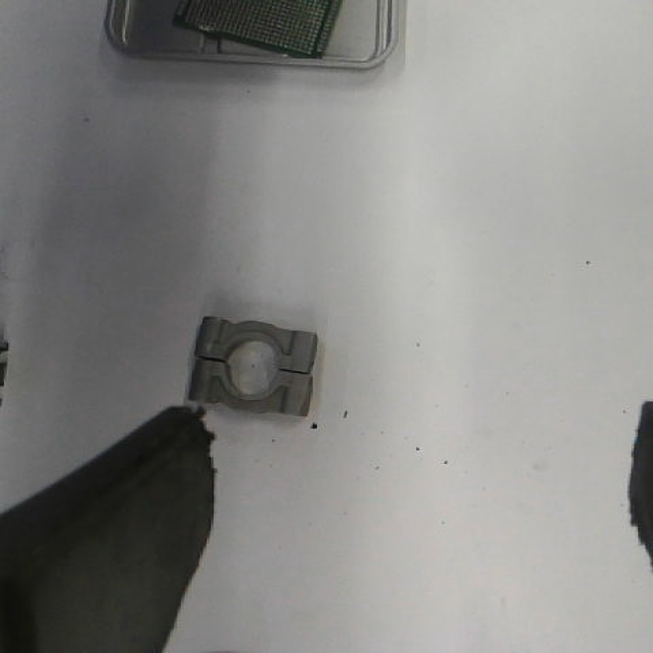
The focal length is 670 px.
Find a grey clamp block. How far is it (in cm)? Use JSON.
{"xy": [221, 336], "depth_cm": 30.0}
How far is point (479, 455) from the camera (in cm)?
30.3
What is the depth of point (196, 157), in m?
0.331
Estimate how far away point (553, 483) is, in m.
0.302
